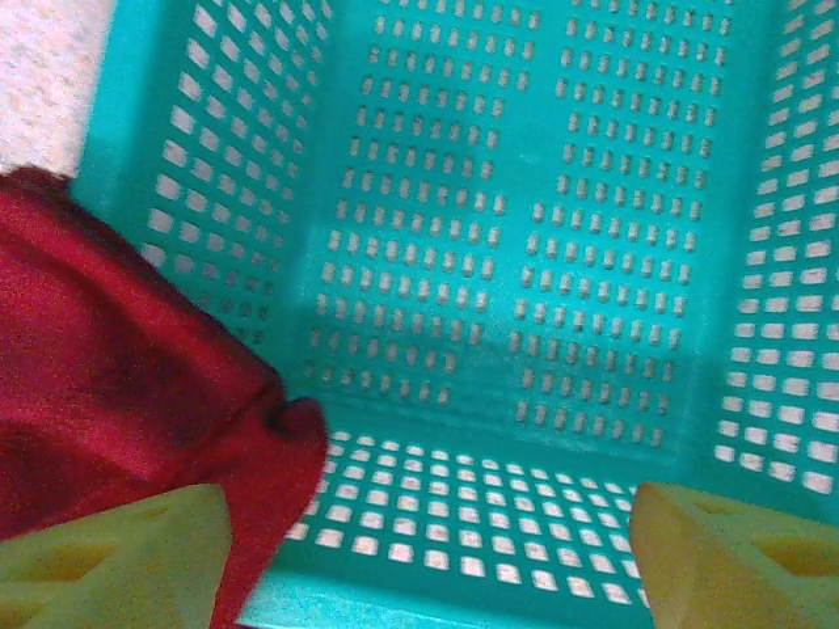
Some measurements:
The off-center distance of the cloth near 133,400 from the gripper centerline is 0.067 m left.
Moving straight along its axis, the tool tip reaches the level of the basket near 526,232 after 0.165 m.
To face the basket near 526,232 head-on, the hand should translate 0.047 m right and 0.003 m up.
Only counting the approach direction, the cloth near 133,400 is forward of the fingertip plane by 0.027 m.
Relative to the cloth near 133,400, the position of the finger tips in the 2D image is lower.
